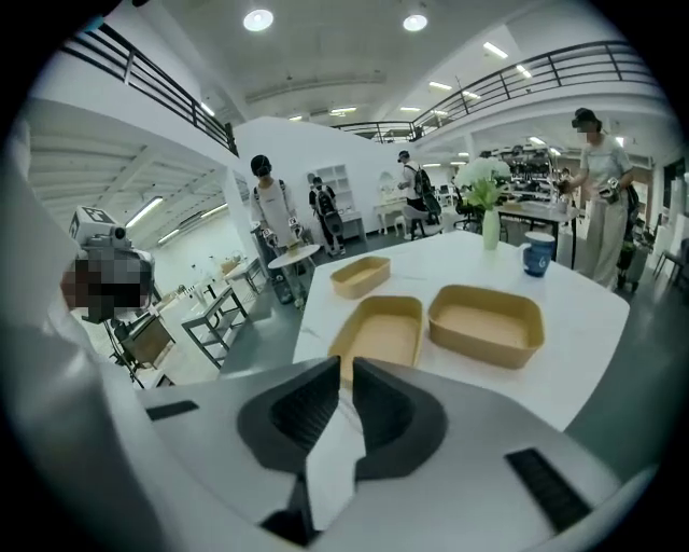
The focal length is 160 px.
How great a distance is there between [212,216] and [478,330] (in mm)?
5570

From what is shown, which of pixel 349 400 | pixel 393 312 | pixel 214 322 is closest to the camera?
pixel 349 400

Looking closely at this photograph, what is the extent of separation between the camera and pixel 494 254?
15.24 inches

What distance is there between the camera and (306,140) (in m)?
3.019

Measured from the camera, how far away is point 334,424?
152mm

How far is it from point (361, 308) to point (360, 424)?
183mm

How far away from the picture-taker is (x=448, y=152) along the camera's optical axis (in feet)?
11.948

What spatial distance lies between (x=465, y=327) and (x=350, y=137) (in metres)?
4.637

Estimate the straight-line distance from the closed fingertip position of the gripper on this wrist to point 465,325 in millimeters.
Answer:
234

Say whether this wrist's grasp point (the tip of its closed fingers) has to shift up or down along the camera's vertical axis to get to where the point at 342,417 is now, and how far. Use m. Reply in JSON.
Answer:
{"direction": "down", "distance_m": 0.117}

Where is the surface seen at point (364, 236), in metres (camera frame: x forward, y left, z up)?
(3.761, -0.408, 0.941)

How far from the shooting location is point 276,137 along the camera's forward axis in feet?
9.268

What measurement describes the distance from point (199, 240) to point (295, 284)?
4280 millimetres

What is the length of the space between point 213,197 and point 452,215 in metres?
6.139

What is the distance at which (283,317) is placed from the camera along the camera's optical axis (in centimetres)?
178.1

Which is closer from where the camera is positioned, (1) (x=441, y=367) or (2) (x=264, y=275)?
(1) (x=441, y=367)

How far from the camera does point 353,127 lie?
12.762 ft

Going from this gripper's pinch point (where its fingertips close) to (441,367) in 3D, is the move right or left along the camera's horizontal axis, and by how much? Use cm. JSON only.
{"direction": "right", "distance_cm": 13.4}

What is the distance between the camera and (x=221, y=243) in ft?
12.727

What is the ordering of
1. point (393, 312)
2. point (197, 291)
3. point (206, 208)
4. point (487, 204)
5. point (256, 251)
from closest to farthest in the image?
point (393, 312)
point (487, 204)
point (197, 291)
point (256, 251)
point (206, 208)

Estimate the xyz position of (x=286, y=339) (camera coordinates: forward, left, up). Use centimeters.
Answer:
(144.0, 58.1, -60.5)

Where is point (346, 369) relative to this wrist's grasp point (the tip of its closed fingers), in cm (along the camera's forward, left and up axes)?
(11.6, -0.5, -8.7)

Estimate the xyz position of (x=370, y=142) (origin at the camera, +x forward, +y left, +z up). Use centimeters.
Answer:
(342.6, -60.4, 342.0)

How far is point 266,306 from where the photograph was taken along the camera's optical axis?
2.108m

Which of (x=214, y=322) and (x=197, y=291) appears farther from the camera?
(x=214, y=322)

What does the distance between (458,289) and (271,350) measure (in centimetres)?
155.2
